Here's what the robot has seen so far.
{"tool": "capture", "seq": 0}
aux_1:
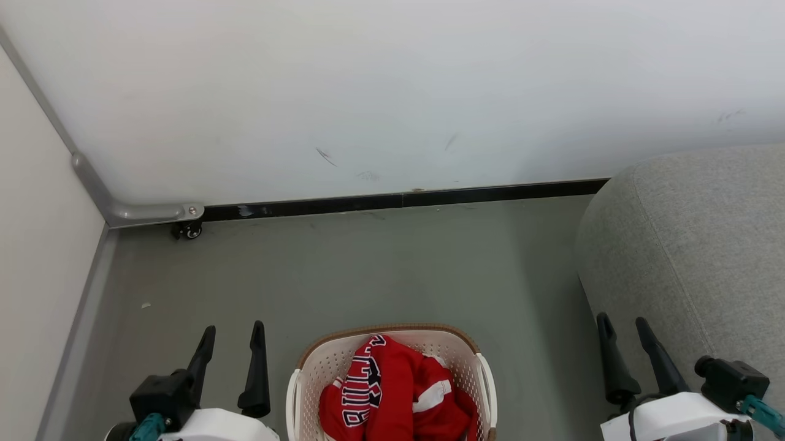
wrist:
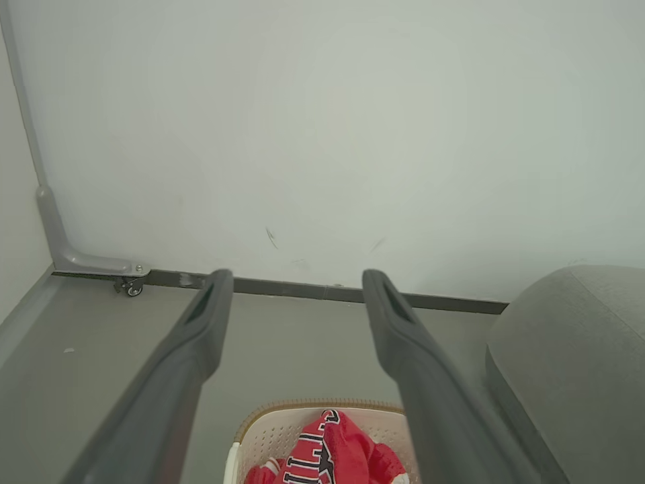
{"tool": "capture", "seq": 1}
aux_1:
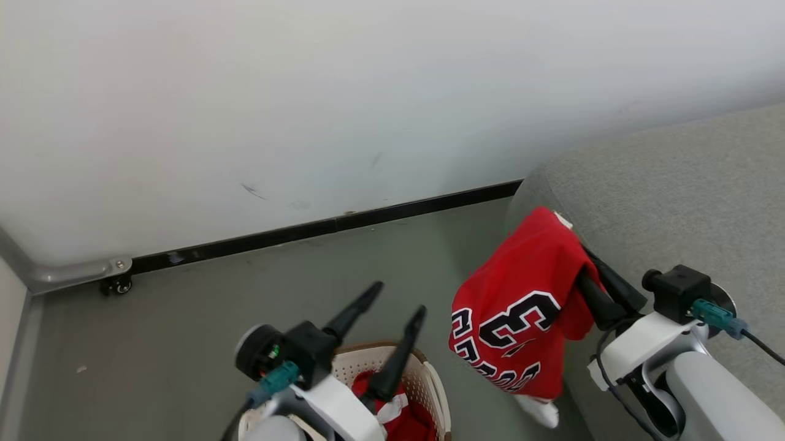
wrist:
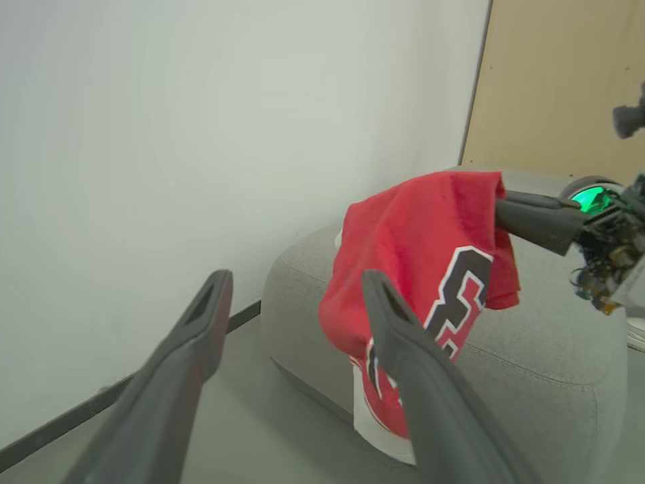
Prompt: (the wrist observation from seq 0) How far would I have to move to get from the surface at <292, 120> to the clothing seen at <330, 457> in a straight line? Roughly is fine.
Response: About 589 millimetres

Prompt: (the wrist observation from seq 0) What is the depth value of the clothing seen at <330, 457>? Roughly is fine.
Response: About 424 millimetres

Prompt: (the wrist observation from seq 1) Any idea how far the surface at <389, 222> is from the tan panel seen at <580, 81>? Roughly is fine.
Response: About 2053 millimetres

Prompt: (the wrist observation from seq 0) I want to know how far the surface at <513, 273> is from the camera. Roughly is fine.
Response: About 924 millimetres

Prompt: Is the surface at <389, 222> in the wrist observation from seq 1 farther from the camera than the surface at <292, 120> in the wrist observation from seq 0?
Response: Nope

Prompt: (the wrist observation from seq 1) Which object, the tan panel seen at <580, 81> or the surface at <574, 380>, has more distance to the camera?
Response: The tan panel seen at <580, 81>

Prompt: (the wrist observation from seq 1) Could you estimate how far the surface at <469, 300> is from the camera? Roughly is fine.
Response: About 206 millimetres

